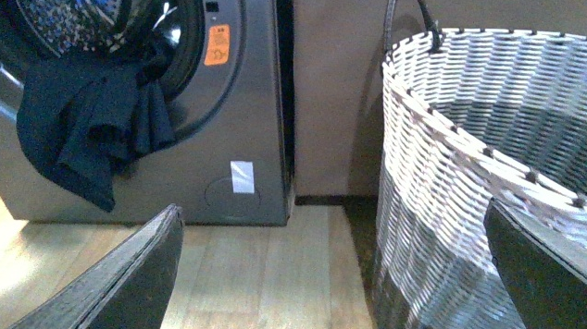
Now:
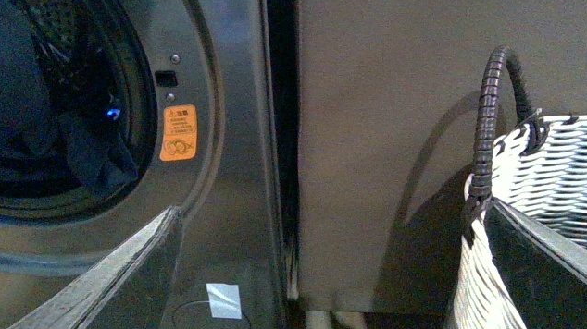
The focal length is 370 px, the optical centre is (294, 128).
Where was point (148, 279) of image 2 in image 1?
on the gripper
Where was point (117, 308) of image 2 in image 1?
on the gripper
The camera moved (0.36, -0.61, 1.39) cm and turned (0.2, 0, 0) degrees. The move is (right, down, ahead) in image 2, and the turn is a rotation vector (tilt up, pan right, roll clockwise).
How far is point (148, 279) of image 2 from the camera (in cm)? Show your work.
In image 1: it moves with the camera, so can't triangulate
Depth by eye ≈ 8.0 cm
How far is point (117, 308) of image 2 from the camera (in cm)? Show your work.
In image 1: it moves with the camera, so can't triangulate
Depth by eye ≈ 6.9 cm
